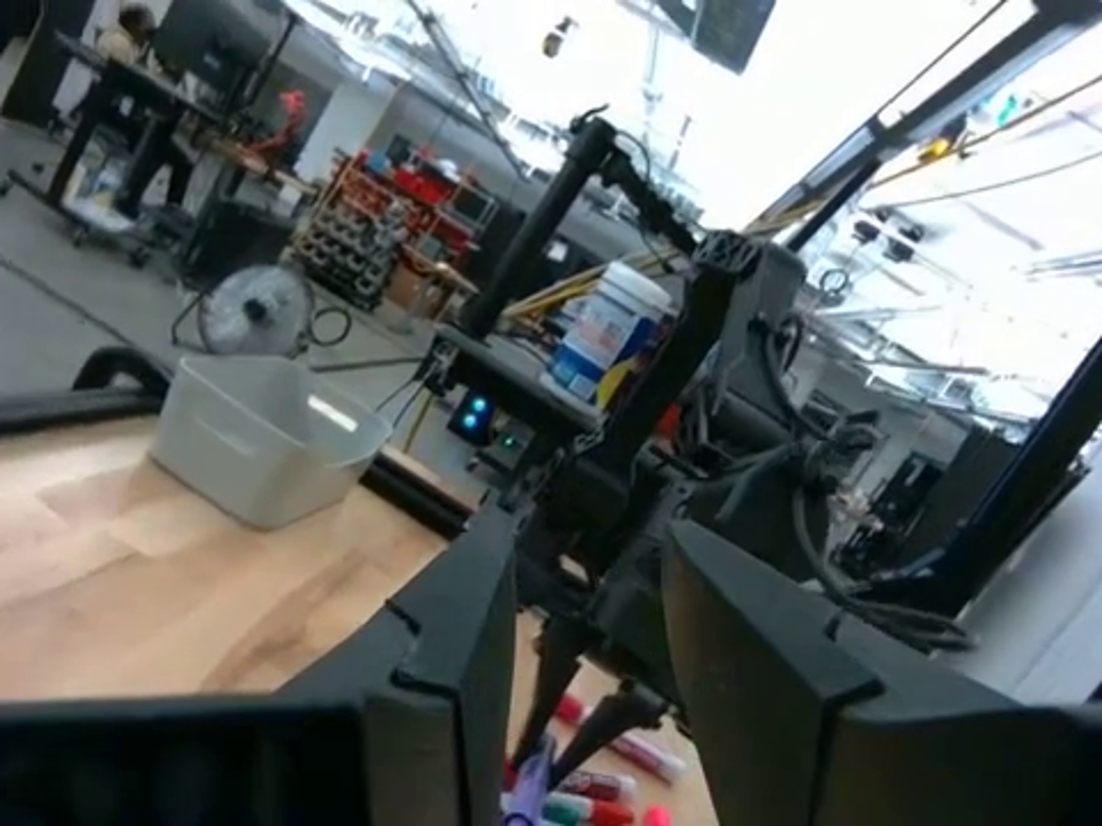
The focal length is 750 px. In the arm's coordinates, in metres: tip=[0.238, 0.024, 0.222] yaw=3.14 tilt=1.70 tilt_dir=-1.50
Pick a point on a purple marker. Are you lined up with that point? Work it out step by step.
Purple marker: pixel (531, 788)
Spot straight below the gripper: below the picture
Offset right in the picture ≈ 0.130 m
Offset up in the picture ≈ 0.295 m
Picture right, in the arm's axes = (cos(yaw), sin(yaw)) = (cos(3.14), sin(3.14)) = (-1.000, 0.002)
Picture up, in the arm's axes = (-sin(yaw), cos(yaw)) = (-0.002, -1.000)
Move = offset right × picture right + offset up × picture up = 0.130 × (-1.000, 0.002) + 0.295 × (-0.002, -1.000) = (-0.131, -0.295) m
Goal = tip + move = (0.238, 0.024) + (-0.131, -0.295) = (0.107, -0.271) m
Distance to move = √((-0.131)² + (-0.295)²) = 0.323 m
Lined up (within 0.02 m)? 0.323 ≥ 0.02, so no
